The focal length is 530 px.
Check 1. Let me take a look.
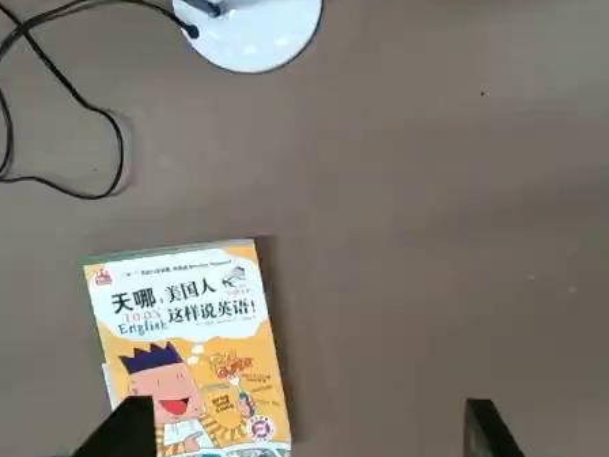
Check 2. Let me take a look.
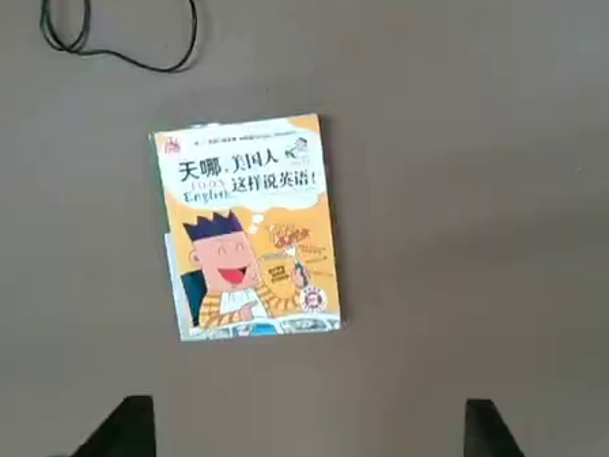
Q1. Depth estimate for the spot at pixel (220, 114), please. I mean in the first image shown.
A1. The spot at pixel (220, 114) sits about 0.534 m away.

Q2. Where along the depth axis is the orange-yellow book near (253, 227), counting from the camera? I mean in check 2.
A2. It's about 0.580 m away.

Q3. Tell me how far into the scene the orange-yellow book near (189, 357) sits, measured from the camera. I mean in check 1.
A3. It's roughly 0.550 m from the lens.

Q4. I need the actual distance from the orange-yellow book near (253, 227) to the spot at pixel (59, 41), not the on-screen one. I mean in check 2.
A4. About 0.292 m, straight-line.

